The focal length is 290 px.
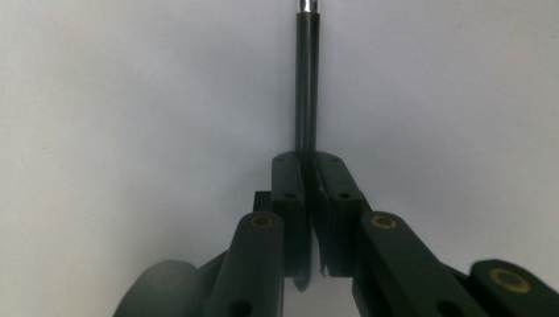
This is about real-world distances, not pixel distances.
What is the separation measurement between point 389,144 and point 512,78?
0.046 meters

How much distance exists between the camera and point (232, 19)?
9.6 cm

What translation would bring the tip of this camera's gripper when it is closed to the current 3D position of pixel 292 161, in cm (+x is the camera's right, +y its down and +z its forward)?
(-0.5, -0.5, -2.5)

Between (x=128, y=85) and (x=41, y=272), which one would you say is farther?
(x=41, y=272)

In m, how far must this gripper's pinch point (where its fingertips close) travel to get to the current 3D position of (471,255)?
0.077

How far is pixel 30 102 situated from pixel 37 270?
0.073m

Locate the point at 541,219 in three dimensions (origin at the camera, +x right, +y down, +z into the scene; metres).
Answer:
(0.102, 0.024, 0.111)

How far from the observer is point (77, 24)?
0.097 m

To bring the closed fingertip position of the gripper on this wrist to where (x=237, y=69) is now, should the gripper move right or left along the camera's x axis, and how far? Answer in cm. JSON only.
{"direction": "left", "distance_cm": 2.3}

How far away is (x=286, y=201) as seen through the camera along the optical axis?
0.068m

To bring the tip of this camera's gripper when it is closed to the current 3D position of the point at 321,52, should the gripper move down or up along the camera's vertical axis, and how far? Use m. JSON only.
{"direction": "up", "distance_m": 0.043}

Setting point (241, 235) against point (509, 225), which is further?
point (509, 225)

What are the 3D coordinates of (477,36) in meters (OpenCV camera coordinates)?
(0.067, -0.041, 0.095)

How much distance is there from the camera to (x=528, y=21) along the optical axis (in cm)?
9.4

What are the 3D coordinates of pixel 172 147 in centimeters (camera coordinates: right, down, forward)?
(-4.0, -0.4, 10.7)

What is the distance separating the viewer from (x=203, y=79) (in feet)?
0.331

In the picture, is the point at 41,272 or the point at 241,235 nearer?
the point at 241,235

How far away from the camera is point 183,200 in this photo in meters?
0.113

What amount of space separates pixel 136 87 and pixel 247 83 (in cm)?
4.0

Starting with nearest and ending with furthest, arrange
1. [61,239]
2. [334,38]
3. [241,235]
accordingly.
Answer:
[241,235]
[334,38]
[61,239]

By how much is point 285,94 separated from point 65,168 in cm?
9.0

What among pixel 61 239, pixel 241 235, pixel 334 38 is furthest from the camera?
pixel 61 239

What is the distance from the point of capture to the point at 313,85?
0.092 metres

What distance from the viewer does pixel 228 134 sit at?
10.6 cm

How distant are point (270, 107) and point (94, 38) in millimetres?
65

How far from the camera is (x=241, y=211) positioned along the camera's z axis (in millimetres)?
114

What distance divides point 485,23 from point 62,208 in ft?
0.559
